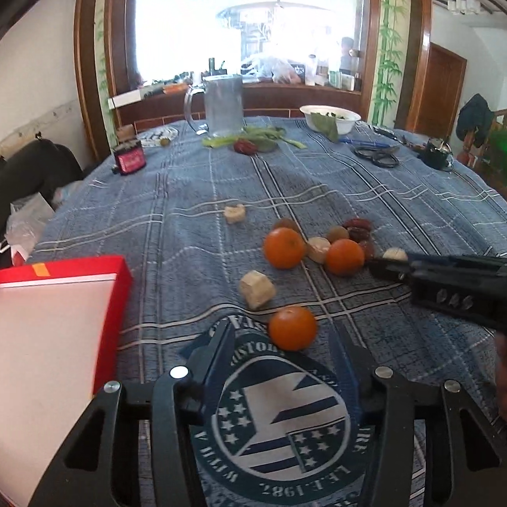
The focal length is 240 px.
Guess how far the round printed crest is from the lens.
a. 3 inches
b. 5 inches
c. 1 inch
b
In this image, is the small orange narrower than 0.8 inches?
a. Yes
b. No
b
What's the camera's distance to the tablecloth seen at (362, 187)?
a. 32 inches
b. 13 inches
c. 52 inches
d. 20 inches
b
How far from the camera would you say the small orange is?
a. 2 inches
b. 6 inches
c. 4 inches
b
